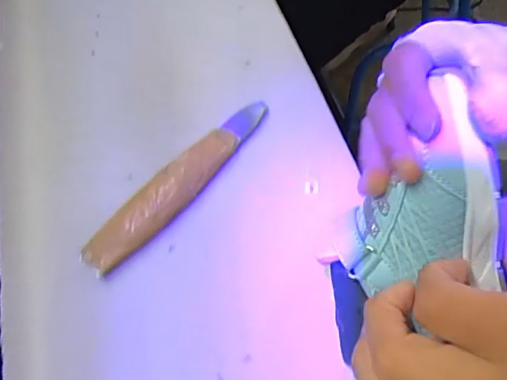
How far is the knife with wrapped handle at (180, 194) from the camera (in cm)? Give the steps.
Opposite edges: (89, 266), (265, 103)
Physical span ≈ 17.5 cm
Apparent span = sqrt((265 - 89)^2 + (266 - 103)^2) = 240 px
Focal length ≈ 470 px
Distance from the camera = focal length * physical span / apparent span = 470 * 17.5 / 240 = 34.3 cm
